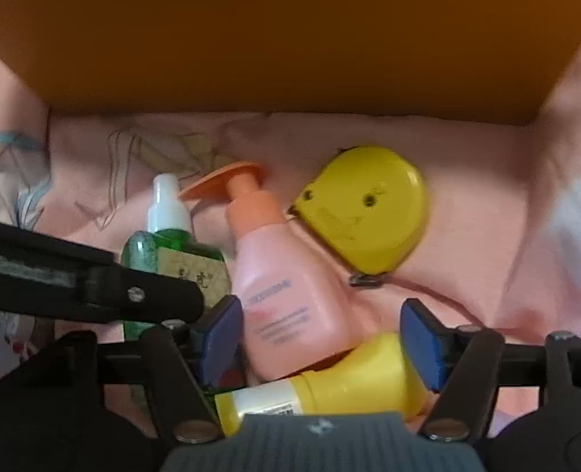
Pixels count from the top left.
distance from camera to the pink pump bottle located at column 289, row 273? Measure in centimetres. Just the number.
16.6

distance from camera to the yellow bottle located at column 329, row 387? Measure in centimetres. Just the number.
14.4

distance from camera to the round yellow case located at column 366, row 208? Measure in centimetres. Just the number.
18.1

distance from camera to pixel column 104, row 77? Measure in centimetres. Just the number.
20.5

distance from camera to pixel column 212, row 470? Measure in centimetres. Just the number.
5.0

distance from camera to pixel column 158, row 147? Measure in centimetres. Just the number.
23.0

